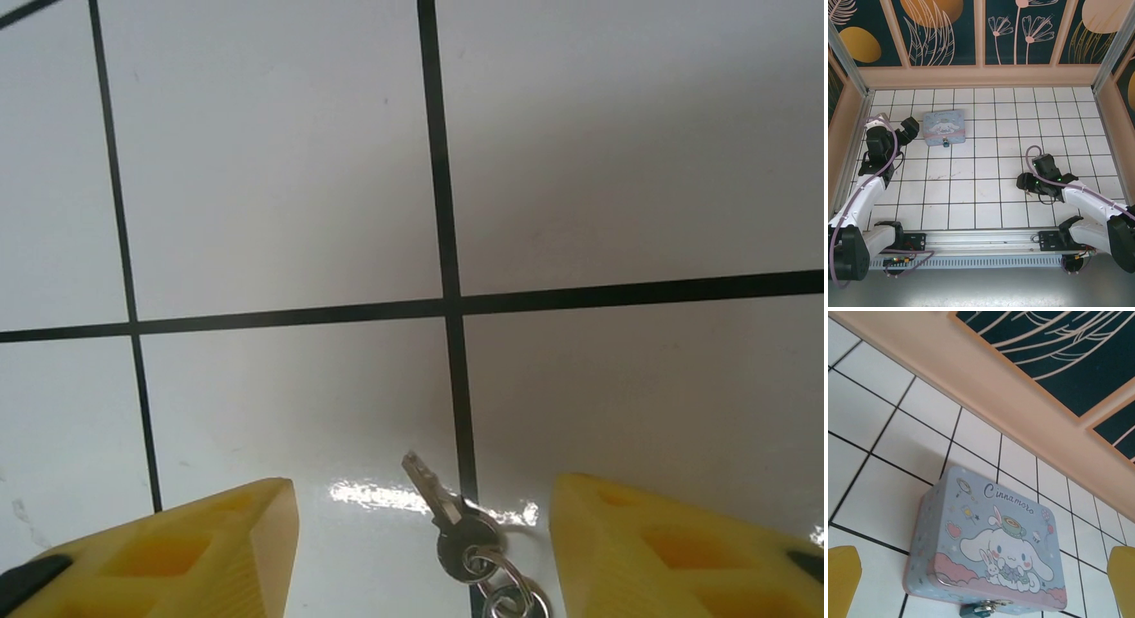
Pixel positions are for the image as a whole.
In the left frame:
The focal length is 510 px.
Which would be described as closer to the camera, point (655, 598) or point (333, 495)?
point (655, 598)

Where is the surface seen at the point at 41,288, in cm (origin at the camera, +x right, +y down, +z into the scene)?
(-12.1, -0.8, 16.5)

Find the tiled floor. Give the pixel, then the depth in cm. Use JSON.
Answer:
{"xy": [259, 194], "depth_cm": 12.6}

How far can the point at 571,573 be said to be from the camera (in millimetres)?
83

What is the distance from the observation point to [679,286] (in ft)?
0.297

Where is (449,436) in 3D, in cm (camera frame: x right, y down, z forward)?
(0.8, 2.7, 11.1)

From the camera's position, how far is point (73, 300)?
6.26 inches

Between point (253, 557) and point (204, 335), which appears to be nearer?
point (253, 557)

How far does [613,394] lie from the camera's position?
0.318ft

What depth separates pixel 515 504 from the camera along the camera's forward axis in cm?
10.7

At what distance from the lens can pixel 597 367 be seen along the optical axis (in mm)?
98

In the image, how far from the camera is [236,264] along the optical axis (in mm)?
131

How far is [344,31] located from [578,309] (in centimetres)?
7.9

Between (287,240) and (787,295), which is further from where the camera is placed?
(287,240)

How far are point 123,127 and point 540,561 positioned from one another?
15.6 cm

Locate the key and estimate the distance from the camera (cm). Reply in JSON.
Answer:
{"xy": [438, 495], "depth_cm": 11.4}

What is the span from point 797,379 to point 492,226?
2.34 inches

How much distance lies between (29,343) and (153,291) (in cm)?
6.5

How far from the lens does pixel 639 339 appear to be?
9.4 centimetres
